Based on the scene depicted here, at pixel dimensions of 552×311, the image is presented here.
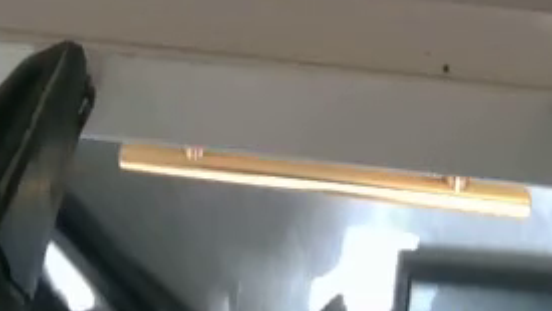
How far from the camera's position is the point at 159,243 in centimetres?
69.1

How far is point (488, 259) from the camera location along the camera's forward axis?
685 millimetres

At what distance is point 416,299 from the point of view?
679 millimetres

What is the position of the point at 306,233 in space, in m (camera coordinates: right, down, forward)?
(0.031, 0.079, 0.687)

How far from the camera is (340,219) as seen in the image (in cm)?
68.2

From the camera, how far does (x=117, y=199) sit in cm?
68.3

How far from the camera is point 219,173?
0.661 meters

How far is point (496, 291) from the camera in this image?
2.217 feet

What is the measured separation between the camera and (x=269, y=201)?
0.678 meters

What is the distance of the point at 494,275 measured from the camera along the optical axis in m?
0.685
